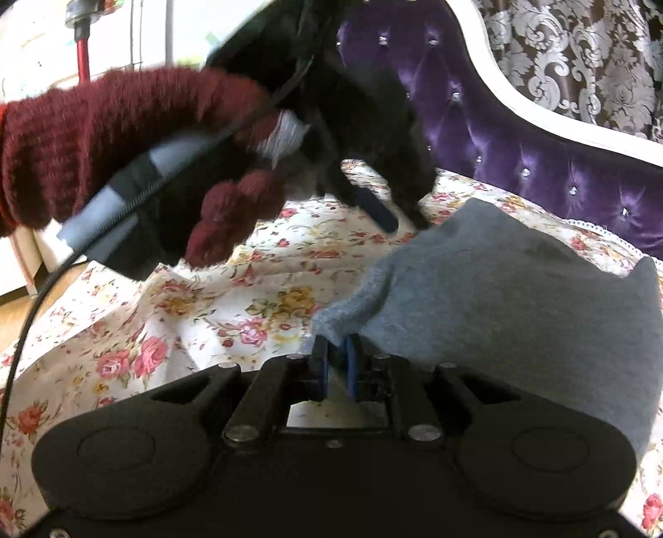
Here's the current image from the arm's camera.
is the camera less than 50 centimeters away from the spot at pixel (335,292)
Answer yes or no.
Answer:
Yes
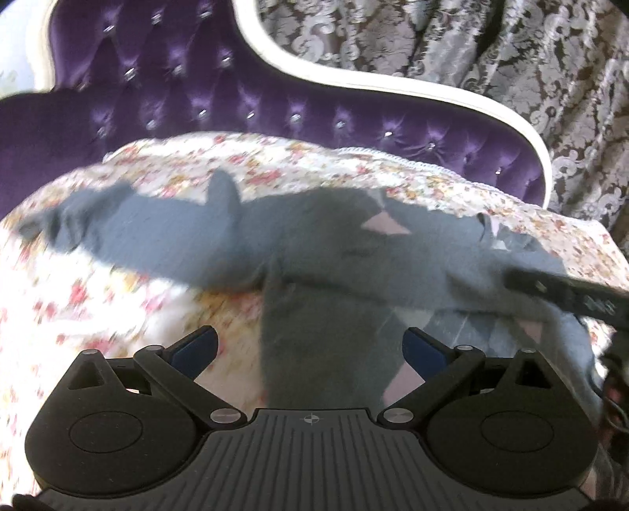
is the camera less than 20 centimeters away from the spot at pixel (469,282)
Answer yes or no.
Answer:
No
